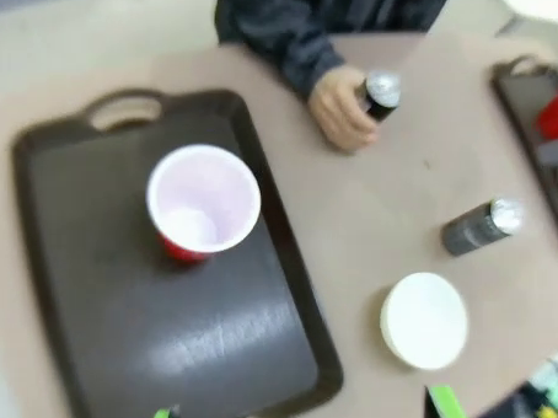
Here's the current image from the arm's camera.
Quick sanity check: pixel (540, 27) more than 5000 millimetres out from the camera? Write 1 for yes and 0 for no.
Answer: 0
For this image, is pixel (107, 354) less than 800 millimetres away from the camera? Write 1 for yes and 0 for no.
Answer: 1
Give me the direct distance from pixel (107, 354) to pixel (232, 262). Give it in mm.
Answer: 171 millimetres
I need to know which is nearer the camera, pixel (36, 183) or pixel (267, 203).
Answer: Pixel (36, 183)
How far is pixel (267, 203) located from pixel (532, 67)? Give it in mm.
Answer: 721 millimetres
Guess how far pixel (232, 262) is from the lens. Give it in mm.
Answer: 496 millimetres
